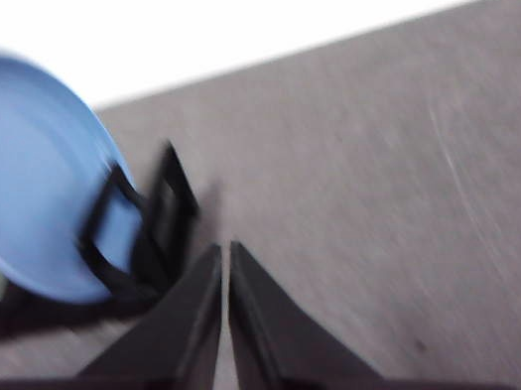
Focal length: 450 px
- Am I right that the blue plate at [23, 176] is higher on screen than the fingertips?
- yes
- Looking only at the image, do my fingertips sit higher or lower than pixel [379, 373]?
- higher
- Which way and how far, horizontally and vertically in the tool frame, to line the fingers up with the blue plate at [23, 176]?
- left: 155 mm, then down: 72 mm
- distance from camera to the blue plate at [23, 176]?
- 347 mm
